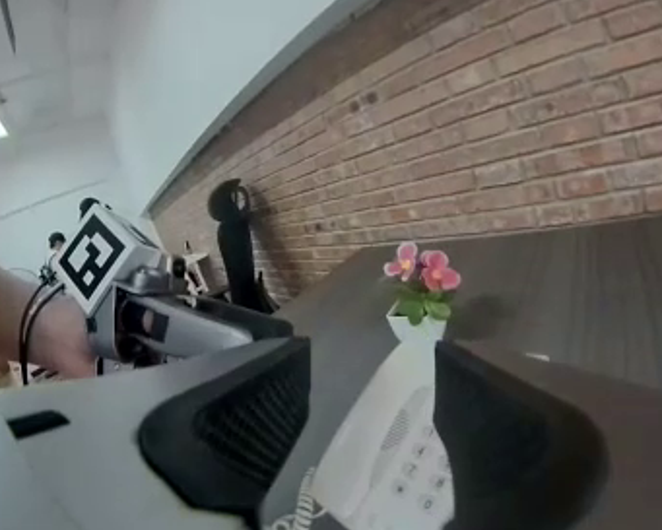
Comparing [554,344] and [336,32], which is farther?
[336,32]

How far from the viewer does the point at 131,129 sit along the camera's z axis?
7.674 feet

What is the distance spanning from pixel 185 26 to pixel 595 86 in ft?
5.00

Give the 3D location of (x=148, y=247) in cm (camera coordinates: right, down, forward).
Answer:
(-15.9, -1.0, 24.2)

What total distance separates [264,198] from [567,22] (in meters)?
1.31

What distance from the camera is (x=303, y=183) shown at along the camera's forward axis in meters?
1.11

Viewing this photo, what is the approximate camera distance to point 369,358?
0.47 m

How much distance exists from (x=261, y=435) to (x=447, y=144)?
71.4 centimetres

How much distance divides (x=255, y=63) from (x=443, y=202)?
72.7 centimetres

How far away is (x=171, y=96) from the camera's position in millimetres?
1356

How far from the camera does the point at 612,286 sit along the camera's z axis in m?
0.32

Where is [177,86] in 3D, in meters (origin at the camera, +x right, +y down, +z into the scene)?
(-0.820, -0.865, 1.255)

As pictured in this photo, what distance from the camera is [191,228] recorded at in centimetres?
250.7

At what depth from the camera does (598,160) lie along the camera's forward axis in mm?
412

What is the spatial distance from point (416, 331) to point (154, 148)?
2.29 meters

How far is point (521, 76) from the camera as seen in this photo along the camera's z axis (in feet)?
1.43

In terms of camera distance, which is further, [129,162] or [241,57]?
[129,162]

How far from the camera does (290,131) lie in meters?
1.02

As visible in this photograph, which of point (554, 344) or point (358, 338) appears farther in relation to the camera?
point (358, 338)

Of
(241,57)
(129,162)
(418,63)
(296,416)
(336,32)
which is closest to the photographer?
(296,416)

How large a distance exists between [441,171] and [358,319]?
420mm

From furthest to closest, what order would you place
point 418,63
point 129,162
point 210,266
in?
point 129,162, point 210,266, point 418,63

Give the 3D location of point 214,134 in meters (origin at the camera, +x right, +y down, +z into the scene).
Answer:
(-0.615, -0.638, 1.369)
